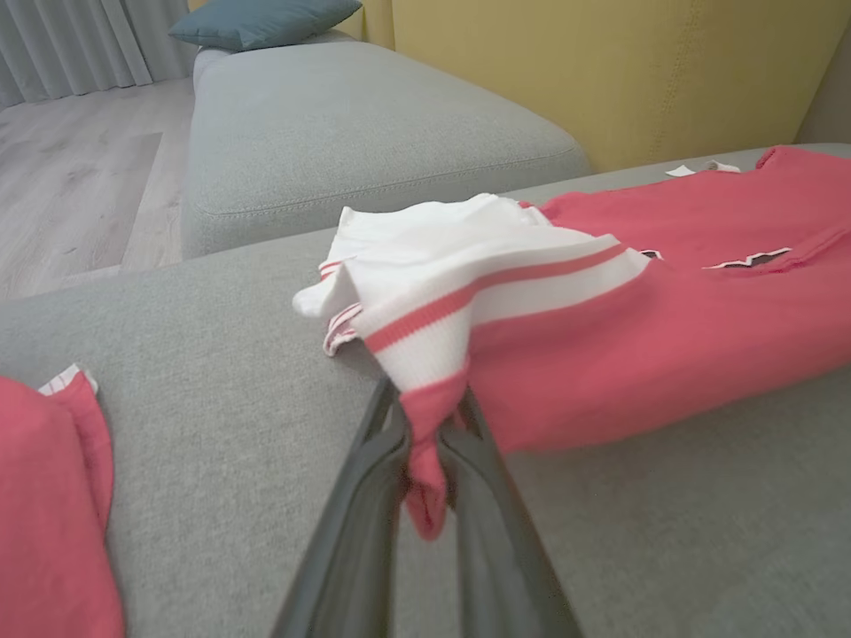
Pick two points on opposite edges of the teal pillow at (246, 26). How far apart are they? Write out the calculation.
True span ~ 53.0 cm
Endpoints: (174, 26), (333, 26)
Span in pixels = 333 - 174 = 159 px
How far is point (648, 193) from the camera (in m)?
0.329
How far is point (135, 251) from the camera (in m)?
1.093
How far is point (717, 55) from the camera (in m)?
0.497
